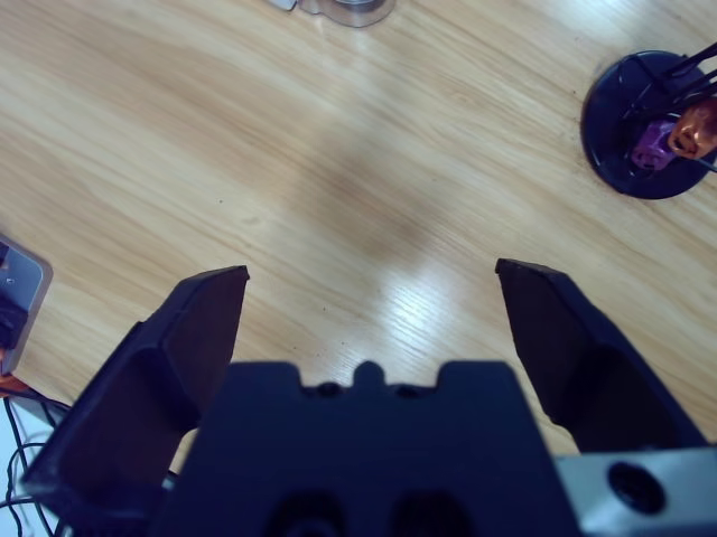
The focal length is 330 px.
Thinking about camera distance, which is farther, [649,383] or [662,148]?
[662,148]

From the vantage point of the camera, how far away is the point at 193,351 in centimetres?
8.2

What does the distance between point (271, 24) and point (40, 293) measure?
0.953 ft

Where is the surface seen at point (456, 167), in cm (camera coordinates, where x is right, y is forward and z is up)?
(6.9, 25.9, 9.1)

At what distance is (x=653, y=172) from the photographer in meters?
0.248

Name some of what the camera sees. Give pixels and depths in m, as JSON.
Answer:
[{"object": "capsule stand", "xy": [650, 124], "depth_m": 0.221}]

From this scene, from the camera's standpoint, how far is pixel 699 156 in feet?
0.628

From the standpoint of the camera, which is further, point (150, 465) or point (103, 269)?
point (103, 269)

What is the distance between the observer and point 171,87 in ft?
0.845

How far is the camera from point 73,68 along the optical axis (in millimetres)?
258

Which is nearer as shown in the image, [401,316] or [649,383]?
[649,383]

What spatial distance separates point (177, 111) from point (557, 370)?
307mm

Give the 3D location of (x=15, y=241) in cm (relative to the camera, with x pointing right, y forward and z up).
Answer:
(-30.0, 27.3, 3.6)

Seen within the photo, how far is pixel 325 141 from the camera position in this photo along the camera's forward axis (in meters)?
0.259

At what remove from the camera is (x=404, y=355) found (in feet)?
0.905

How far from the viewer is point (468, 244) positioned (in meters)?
0.265

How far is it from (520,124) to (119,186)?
321 millimetres

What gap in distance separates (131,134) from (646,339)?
1.471 feet
